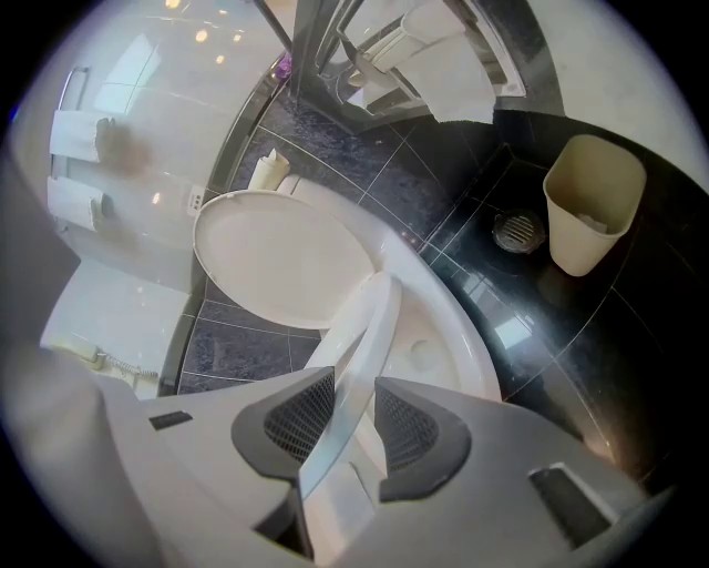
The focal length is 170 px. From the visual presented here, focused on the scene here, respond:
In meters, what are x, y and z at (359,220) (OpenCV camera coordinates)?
(0.011, -0.184, 0.419)

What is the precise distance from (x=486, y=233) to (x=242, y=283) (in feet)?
2.865

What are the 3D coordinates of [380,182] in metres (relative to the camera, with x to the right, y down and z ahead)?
(0.089, -0.380, 0.527)

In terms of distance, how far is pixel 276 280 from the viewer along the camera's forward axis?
41.1cm

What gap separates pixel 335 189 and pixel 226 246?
372 mm

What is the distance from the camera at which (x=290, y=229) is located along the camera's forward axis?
13.38 inches

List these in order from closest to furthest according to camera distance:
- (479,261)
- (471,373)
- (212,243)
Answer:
(471,373) < (212,243) < (479,261)

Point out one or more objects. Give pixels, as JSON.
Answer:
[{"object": "floor drain", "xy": [517, 232]}, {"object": "beige bin", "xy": [593, 201]}]

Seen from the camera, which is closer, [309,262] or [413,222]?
[309,262]

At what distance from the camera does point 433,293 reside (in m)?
0.298

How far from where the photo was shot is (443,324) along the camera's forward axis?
10.33 inches

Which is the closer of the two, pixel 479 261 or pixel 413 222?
pixel 479 261

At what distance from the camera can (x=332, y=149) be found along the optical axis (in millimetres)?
417

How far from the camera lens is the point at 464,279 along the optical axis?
0.600m

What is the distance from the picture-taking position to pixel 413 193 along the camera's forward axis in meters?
0.587

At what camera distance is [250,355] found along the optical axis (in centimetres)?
57.2

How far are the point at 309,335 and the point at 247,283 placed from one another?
20.17 inches

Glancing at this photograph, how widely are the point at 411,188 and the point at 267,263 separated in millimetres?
575
